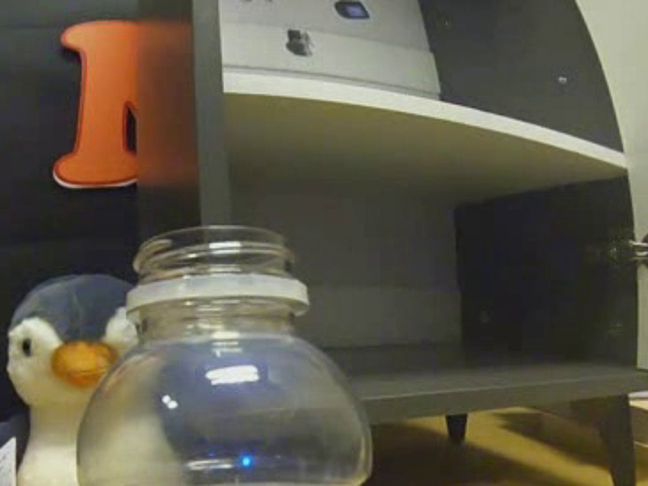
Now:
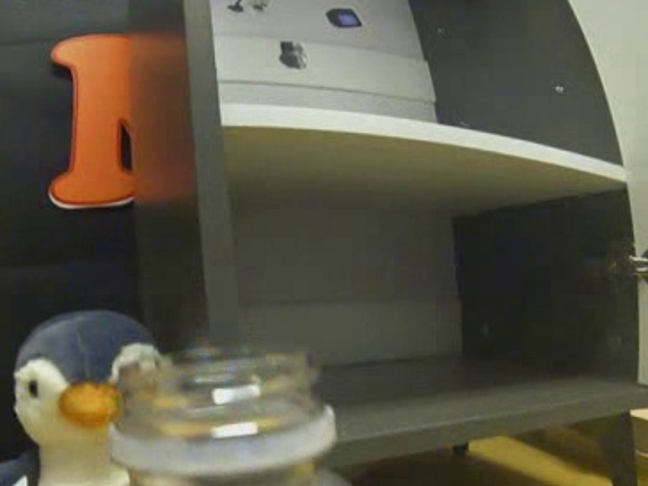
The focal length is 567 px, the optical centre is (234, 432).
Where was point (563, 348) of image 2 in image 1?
[562, 334]
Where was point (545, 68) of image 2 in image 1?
[549, 59]
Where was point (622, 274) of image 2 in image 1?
[622, 259]
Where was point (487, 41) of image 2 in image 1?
[493, 34]
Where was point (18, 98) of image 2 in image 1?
[27, 80]
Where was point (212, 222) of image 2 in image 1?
[211, 181]
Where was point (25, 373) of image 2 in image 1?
[19, 331]
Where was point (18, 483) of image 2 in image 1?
[7, 444]
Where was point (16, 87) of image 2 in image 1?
[25, 69]
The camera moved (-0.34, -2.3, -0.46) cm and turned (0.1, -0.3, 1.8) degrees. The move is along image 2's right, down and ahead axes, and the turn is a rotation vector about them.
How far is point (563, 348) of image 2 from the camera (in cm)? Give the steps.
In image 1: (562, 334)
Lens distortion: too large to triangulate
Depth by eye ≈ 45.2 cm
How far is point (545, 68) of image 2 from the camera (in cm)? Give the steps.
In image 1: (549, 59)
Lens distortion: too large to triangulate
Depth by eye ≈ 38.2 cm
